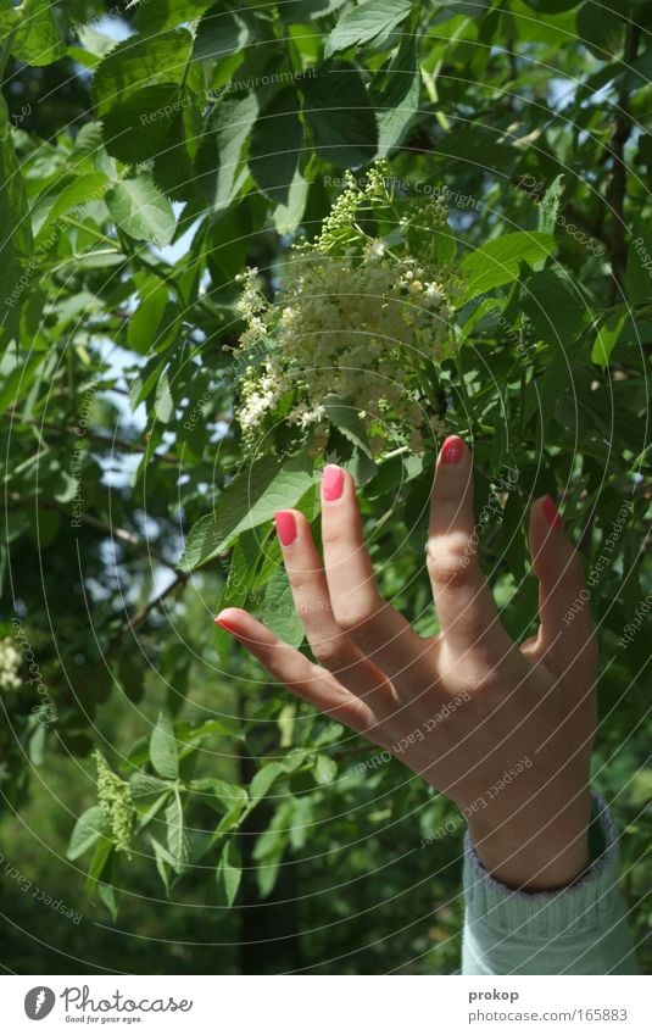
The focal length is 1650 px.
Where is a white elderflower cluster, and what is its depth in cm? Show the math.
Pixel: (355, 321)
Edge pixels: (306, 430), (430, 199)
Apparent size = √((430 - 306)² + (430 - 199)²) = 262 px
True size ≈ 12.1 cm
Depth = focal length × true size / apparent size = 1650 × 12.1 / 262 = 76.2 cm
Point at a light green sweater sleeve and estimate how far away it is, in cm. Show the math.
Pixel: (550, 918)
Edge pixels: (463, 939), (622, 900)
Apparent size = √((622 - 463)² + (939 - 900)²) = 164 px
True size ≈ 7.9 cm
Depth = focal length × true size / apparent size = 1650 × 7.9 / 164 = 79.5 cm
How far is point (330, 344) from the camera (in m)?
0.746
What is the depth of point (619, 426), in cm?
86.2
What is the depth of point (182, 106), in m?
0.839
